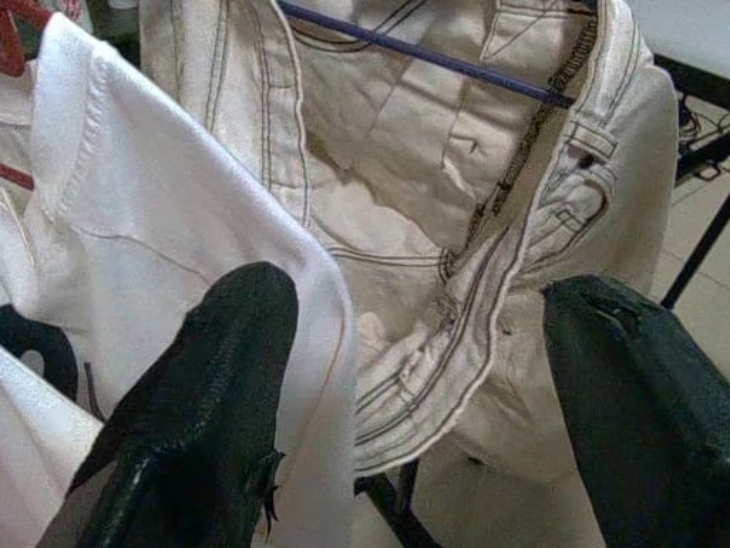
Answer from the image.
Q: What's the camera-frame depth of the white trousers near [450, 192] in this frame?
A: 39.4 centimeters
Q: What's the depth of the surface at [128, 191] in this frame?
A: 19.9 centimeters
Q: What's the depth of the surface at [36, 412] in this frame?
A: 16.7 centimeters
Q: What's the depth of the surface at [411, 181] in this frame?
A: 41.2 centimeters
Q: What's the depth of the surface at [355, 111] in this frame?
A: 39.3 centimeters
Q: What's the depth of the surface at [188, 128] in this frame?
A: 17.0 centimeters
